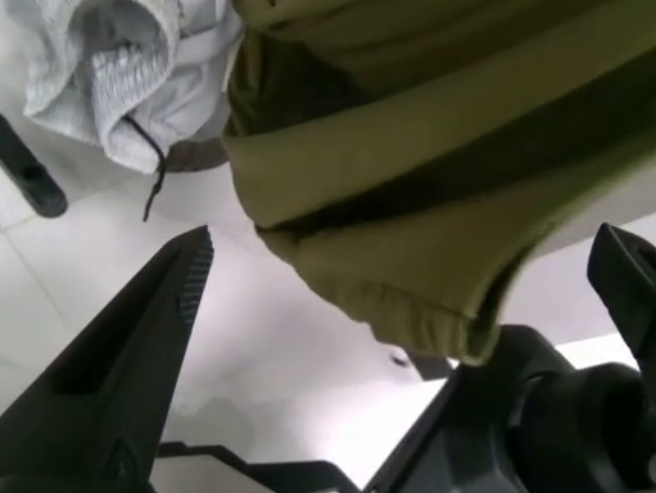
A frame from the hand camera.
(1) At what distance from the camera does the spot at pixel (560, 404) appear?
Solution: About 27.4 centimetres.
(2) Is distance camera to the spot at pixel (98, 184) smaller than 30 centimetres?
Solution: No.
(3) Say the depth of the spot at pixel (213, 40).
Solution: About 35.6 centimetres.
